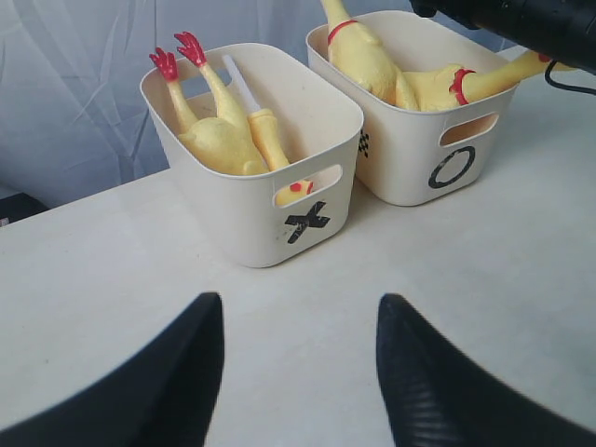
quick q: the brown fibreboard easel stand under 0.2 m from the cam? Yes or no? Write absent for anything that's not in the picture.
absent
Give me the depth of the white rod. Answer in metres. Write absent for anything that's not in the picture.
0.58 m
